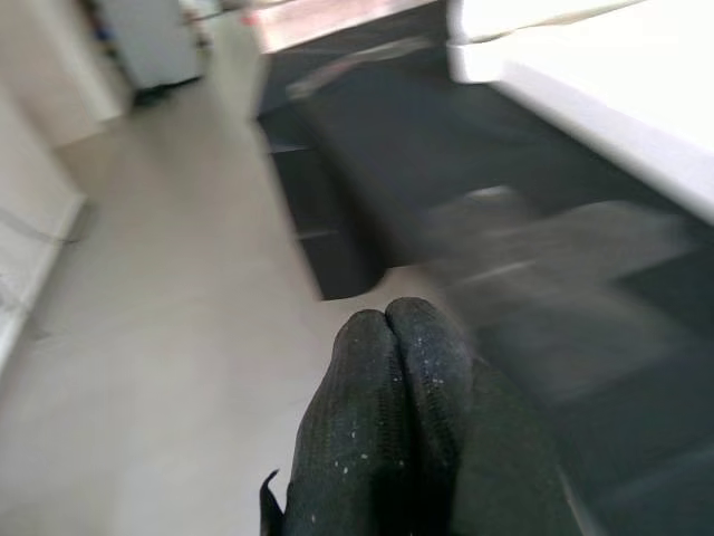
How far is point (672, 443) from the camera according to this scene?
0.488 feet

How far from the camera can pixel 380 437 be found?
2.42 inches

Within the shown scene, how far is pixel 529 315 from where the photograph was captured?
0.204 meters

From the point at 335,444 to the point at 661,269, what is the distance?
0.202m

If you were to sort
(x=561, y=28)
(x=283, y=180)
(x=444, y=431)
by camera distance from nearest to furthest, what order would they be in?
1. (x=444, y=431)
2. (x=561, y=28)
3. (x=283, y=180)

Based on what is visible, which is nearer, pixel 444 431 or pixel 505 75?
pixel 444 431

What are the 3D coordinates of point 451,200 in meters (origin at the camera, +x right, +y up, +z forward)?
(0.052, 0.045, 0.280)

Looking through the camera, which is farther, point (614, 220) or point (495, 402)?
point (614, 220)

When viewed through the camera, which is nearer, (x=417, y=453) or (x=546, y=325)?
(x=417, y=453)

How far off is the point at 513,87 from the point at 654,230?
0.643ft

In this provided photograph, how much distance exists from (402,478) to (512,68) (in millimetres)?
382

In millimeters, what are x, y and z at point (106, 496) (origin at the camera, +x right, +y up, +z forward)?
(-520, -440, 895)

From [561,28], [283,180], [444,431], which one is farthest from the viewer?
[283,180]

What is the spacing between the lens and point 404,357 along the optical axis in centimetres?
7.6

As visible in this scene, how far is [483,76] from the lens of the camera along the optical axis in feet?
1.295

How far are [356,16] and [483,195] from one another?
0.984m

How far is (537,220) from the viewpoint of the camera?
0.249 m

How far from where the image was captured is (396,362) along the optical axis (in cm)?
7.4

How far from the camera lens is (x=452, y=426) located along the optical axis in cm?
6.2

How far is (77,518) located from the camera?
869mm

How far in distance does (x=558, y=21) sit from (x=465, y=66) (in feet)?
0.264

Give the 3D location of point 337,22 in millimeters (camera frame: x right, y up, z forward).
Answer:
(-72, 600, 1069)

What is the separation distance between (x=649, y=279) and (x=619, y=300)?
0.020 meters
